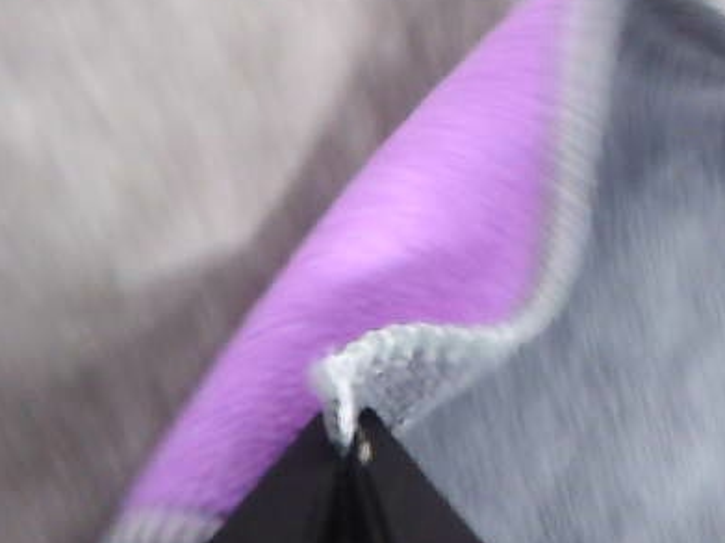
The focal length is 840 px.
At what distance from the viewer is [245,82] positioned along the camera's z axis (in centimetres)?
14.4

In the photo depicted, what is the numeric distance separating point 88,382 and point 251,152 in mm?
47

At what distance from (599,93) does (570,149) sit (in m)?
0.02

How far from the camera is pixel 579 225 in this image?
198mm

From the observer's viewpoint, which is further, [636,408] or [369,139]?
[636,408]

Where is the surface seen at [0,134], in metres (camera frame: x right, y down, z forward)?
(-0.051, -0.019, 0.118)

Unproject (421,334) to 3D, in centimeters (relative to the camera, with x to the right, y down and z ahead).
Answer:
(1.0, 1.0, 14.1)

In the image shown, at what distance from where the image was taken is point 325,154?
0.506 ft

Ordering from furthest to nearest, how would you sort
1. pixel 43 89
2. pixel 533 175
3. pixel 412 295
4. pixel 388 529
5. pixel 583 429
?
pixel 583 429, pixel 533 175, pixel 412 295, pixel 43 89, pixel 388 529

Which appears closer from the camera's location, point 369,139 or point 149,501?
point 149,501

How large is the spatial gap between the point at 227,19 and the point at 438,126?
4.6 cm

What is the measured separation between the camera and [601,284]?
0.670 feet

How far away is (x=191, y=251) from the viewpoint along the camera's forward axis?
0.446ft

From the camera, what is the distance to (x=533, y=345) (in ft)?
0.61

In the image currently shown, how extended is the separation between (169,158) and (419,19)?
6.6 centimetres

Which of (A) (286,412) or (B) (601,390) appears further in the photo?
(B) (601,390)

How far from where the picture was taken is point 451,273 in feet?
0.51

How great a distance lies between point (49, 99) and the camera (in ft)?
0.40

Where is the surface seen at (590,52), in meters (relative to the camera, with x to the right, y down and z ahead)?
(0.052, -0.050, 0.192)

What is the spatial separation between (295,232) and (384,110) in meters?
0.03

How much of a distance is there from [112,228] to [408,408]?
0.06 m

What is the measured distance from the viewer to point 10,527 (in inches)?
4.58

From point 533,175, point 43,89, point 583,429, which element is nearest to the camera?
point 43,89
